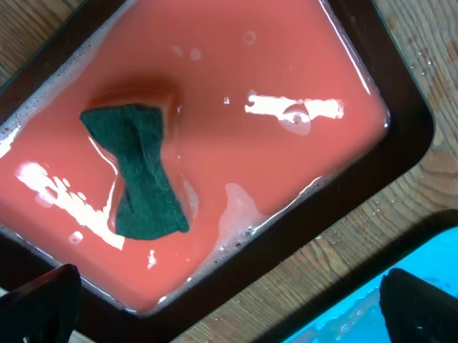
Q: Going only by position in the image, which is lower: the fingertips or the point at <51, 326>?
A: the point at <51, 326>
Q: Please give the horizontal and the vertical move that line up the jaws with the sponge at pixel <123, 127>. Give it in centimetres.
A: left: 5.9cm / up: 2.0cm
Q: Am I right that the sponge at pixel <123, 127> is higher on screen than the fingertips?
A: yes
